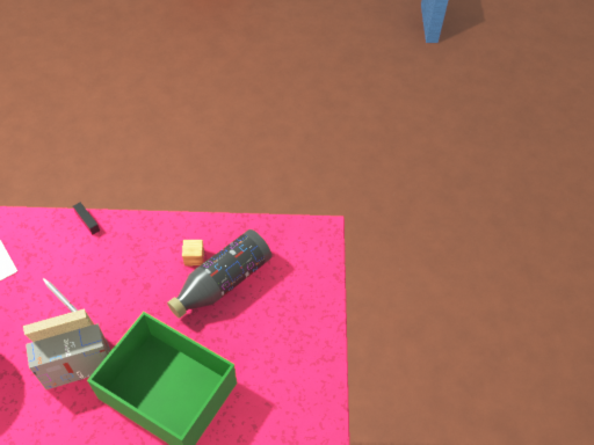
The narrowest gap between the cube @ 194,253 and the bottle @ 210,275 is 0.016 m.
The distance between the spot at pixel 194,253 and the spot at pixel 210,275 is 0.071 m.
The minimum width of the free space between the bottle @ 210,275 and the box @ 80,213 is 0.191 m.
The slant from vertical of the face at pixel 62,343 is 90°.
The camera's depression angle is 55°.
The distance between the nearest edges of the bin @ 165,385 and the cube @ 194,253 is 0.125 m.
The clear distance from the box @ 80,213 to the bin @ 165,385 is 0.211 m.
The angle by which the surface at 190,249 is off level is 2°.
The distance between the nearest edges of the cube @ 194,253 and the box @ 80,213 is 0.150 m.
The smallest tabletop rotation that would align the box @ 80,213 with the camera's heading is 41°.
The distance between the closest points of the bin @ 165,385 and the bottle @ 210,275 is 0.033 m.
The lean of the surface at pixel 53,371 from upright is 0°.
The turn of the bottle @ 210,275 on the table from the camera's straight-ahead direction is 44°.
